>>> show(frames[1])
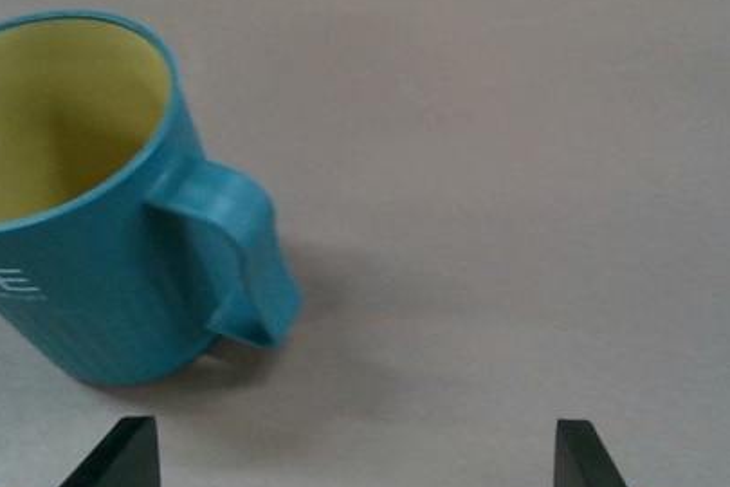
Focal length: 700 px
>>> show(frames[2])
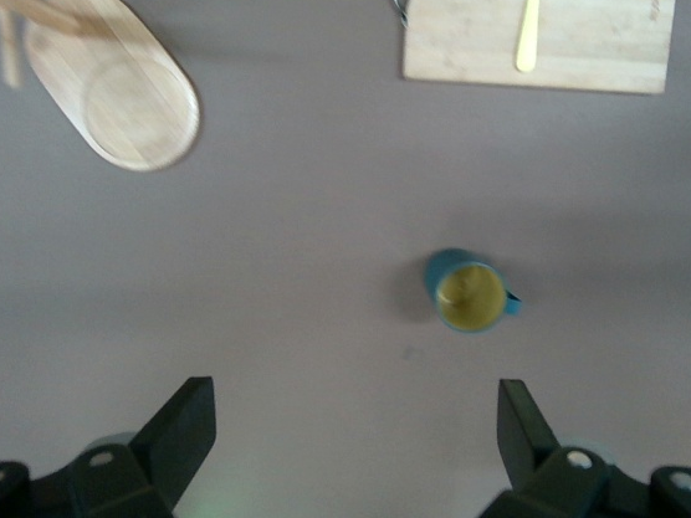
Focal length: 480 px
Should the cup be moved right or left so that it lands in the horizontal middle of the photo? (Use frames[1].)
Right
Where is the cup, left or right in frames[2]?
Right
